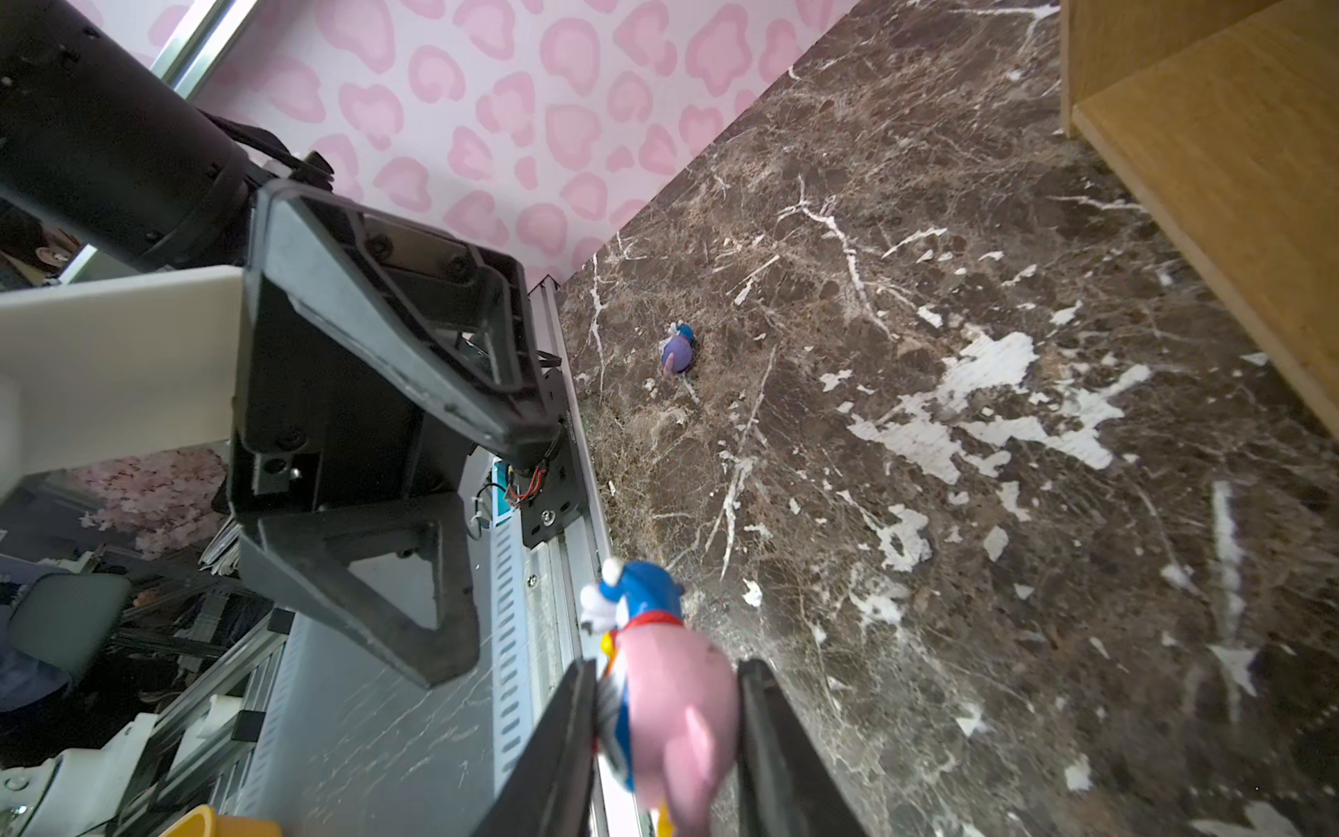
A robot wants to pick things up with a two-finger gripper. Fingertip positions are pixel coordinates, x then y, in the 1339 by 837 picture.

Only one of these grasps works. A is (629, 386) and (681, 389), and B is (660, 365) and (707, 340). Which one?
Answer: B

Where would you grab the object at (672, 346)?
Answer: [[651, 387], [716, 320]]

